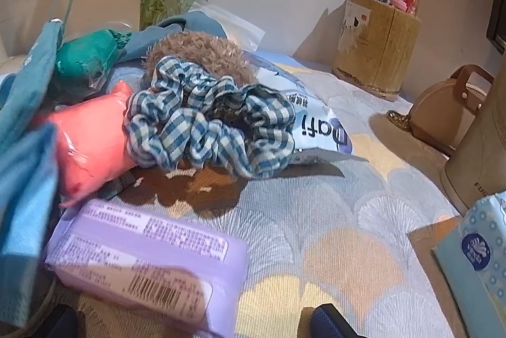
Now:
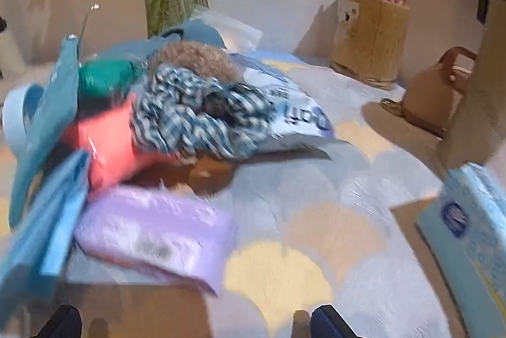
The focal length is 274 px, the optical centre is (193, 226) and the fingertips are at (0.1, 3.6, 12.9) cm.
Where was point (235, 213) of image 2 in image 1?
[244, 238]
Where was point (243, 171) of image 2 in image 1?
[249, 186]
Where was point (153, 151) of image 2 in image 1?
[151, 164]
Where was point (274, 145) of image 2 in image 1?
[290, 160]
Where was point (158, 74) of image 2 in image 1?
[159, 68]
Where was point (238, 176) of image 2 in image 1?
[243, 193]
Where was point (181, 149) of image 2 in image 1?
[186, 165]
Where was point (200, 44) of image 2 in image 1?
[210, 36]
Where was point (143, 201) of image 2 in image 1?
[135, 222]
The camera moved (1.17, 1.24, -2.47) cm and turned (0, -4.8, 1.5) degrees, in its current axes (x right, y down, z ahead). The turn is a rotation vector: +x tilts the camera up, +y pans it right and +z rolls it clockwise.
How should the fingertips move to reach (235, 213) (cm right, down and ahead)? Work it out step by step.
In image 1: (244, 238)
Lens distortion: small
Corrected for the turn = (244, 238) rotated by (0, 4.8, -1.5) degrees = (268, 237)
Parallax in x = 268 - 235 = 33 px
Pixels from centre = 268 - 193 = 75 px
Depth = (focal length · move right - pixels from centre · move ahead) / parallax = (274 · 1.17 - 75 · (-2.47)) / 33 = (320.58 - (-185.25)) / 33 = 505.83 / 33 = 15.3 cm
Right of the camera = (x - centre x) · depth / focal length = (235 - 193) · 15.3 / 274 = 2.3 cm
Down from the camera = (y - centre y) · depth / focal length = (213 - 226) · 15.3 / 274 = -0.7 cm
Offset = (right, down, depth) - fingertips = (2.3, -0.7, 15.3) - (0.1, 3.6, 12.9) = (2.2, -4.3, 2.4) cm
Is that point where the fingertips would close? no
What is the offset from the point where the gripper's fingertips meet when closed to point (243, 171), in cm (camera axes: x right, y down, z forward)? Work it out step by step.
In image 1: (249, 186)
Lens distortion: small
Corrected for the turn = (249, 186) rotated by (0, 4.8, -1.5) degrees = (272, 183)
Parallax in x = 272 - 243 = 29 px
Pixels from centre = 272 - 193 = 79 px
Depth = (focal length · move right - pixels from centre · move ahead) / parallax = (274 · 1.17 - 79 · (-2.47)) / 29 = (320.58 - (-195.13)) / 29 = 515.71 / 29 = 17.8 cm
Right of the camera = (x - centre x) · depth / focal length = (243 - 193) · 17.8 / 274 = 3.2 cm
Down from the camera = (y - centre y) · depth / focal length = (171 - 226) · 17.8 / 274 = -3.6 cm
Offset = (right, down, depth) - fingertips = (3.2, -3.6, 17.8) - (0.1, 3.6, 12.9) = (3.1, -7.2, 4.9) cm
Is that point where the fingertips would close? no
